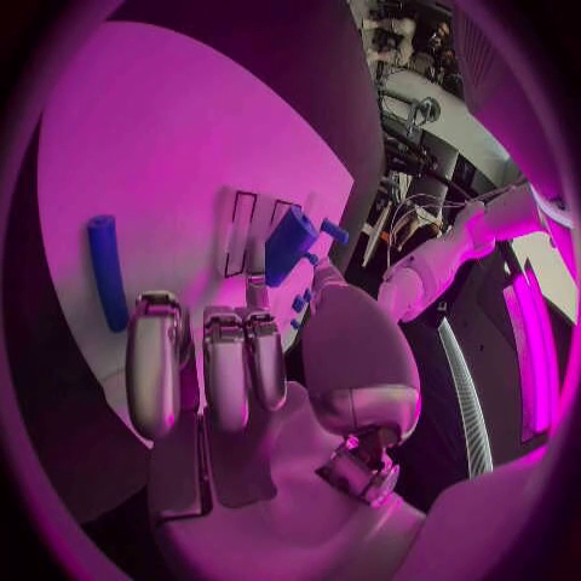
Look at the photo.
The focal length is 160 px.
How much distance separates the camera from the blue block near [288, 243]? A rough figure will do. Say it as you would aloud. Thirteen centimetres
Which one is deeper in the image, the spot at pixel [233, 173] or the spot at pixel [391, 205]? The spot at pixel [391, 205]
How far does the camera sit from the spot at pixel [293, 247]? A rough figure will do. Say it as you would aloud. Thirteen centimetres
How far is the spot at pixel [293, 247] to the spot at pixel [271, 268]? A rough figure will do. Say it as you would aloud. Three centimetres
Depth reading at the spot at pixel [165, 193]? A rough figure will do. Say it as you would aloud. Seven centimetres
